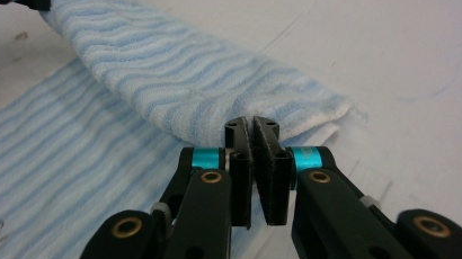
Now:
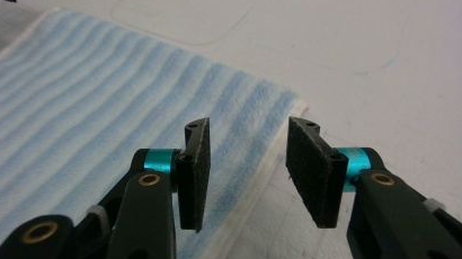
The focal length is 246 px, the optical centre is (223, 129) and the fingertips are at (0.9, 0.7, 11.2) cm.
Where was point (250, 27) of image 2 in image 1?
[291, 42]
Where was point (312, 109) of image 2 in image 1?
[345, 135]
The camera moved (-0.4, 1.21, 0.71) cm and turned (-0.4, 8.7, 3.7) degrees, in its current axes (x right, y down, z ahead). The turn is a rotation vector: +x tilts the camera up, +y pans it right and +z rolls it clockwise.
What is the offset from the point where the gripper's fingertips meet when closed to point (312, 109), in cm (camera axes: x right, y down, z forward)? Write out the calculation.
Match in image 1: (345, 135)
Lens distortion: small
Without the rotation = (345, 135) rotated by (0.4, -8.7, -3.7) degrees = (301, 127)
Disparity in y = 127 - 109 = 18 px
Pixels from centre = 127 - 129 = -2 px
Depth = (focal length * move down - pixels from centre * move ahead) / disparity = (246 * 1.21 - (-2) * 0.71) / 18 = (297.66 - (-1.42)) / 18 = 299.08 / 18 = 16.6 cm
Right of the camera = (x - centre x) * depth / focal length = (312 - 223) * 16.6 / 246 = 6.0 cm
Down from the camera = (y - centre y) * depth / focal length = (109 - 129) * 16.6 / 246 = -1.3 cm
Offset = (right, down, depth) - fingertips = (6.0, -1.3, 16.6) - (0.9, 0.7, 11.2) = (5.1, -2.0, 5.4) cm
Would closing now pinch that exact spot? no
